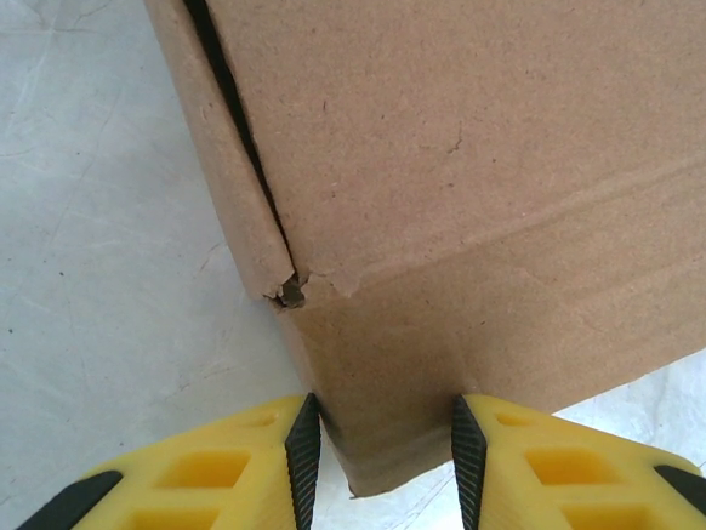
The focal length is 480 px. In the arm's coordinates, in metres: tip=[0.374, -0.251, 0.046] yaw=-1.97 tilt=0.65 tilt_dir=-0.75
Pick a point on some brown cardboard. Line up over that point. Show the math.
Brown cardboard: pixel (516, 144)
Going straight down, the gripper lands at: (383, 419)
Error right in the image ≈ 0.024 m
Error up in the image ≈ 0.054 m
Image right, in the arm's axes = (cos(yaw), sin(yaw)) = (cos(-1.97), sin(-1.97)) = (-0.389, -0.921)
Image up, in the arm's axes = (-sin(yaw), cos(yaw)) = (0.921, -0.389)
Move = error right · image right + error up · image up = 0.024 · (-0.389, -0.921) + 0.054 · (0.921, -0.389) = (0.040, -0.043) m
New position = tip + move = (0.374, -0.251) + (0.040, -0.043) = (0.414, -0.294) m
Length of the move = √(0.040² + (-0.043)²) = 0.059 m
Lined up before moving (within 0.02 m)? 0.059 ≥ 0.02, so no
